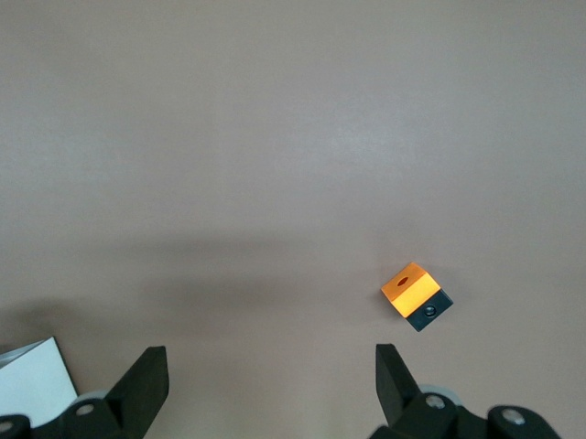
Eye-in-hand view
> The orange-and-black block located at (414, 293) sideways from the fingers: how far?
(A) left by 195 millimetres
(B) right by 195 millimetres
(B)
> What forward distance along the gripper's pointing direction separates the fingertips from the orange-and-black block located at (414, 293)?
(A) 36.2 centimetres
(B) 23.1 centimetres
(A)
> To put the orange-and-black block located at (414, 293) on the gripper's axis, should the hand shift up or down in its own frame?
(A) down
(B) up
(A)
